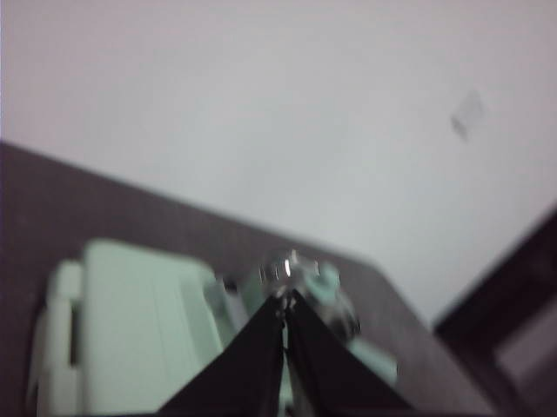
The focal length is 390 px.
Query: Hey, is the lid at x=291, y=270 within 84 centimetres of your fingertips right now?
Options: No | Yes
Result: Yes
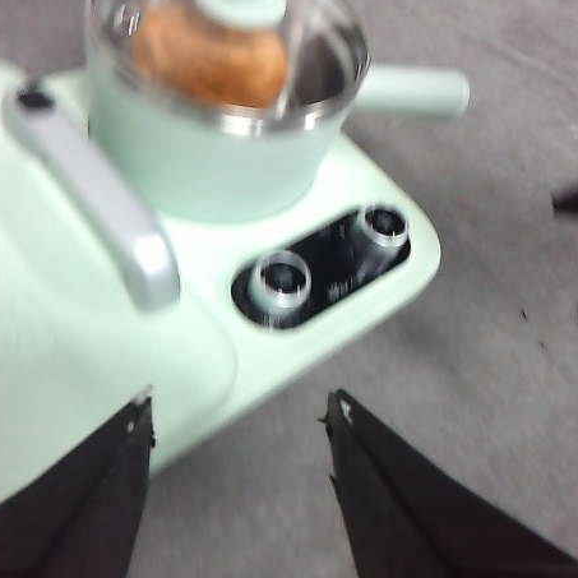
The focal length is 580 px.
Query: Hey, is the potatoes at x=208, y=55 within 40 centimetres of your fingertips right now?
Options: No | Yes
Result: Yes
